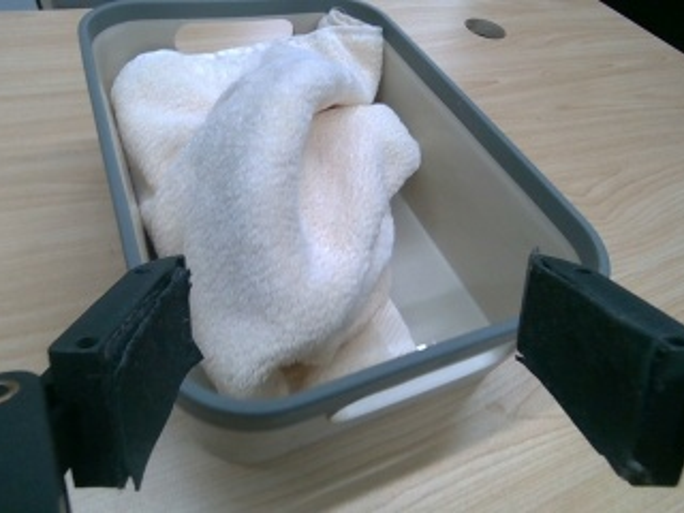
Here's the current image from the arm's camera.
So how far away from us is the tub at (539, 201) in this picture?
0.234 metres

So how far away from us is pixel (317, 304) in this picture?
0.169 metres

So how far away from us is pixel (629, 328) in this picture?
0.072 metres

